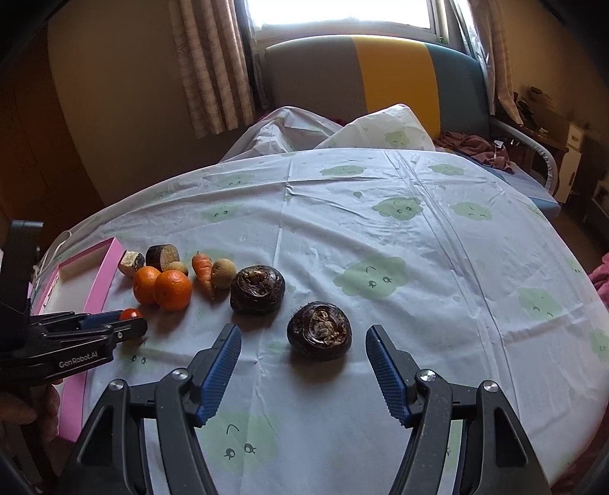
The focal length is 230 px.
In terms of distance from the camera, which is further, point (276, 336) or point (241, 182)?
point (241, 182)

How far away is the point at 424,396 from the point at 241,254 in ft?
0.724

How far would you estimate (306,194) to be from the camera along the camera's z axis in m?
0.308

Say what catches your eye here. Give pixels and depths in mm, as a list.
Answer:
- dark fruit (319, 329): 150 mm

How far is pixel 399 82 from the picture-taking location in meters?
0.723

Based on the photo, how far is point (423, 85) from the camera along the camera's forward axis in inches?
28.17

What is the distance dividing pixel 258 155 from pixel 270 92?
0.576m

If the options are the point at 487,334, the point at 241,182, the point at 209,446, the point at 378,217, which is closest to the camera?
the point at 209,446

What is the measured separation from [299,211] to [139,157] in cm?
145.3

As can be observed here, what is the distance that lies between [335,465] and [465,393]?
0.092 metres

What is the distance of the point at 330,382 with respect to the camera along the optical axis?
5.64 inches

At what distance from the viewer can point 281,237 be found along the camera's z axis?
0.837 feet

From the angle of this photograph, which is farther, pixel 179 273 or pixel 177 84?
pixel 177 84

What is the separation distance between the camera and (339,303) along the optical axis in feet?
0.615

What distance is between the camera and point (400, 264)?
8.11 inches

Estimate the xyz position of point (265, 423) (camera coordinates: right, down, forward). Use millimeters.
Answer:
(-24, 102, 127)

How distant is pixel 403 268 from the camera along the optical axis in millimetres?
202

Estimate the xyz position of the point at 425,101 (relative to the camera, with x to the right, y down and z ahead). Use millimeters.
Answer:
(564, -752, 766)
